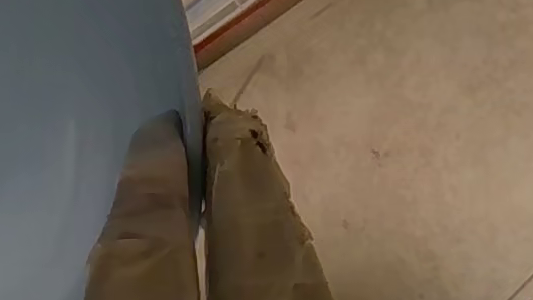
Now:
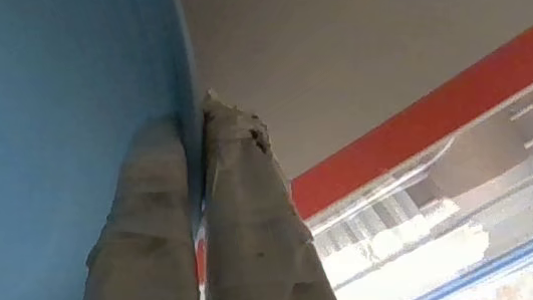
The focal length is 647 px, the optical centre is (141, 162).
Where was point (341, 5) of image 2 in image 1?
out of view
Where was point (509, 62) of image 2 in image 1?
out of view
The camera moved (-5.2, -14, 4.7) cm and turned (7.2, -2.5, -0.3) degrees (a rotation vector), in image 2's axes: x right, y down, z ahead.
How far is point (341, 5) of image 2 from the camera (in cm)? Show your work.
In image 1: out of view, so can't triangulate
Estimated depth ≈ 13.1 cm
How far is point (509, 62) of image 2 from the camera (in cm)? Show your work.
In image 1: out of view, so can't triangulate
Estimated depth ≈ 12.2 cm
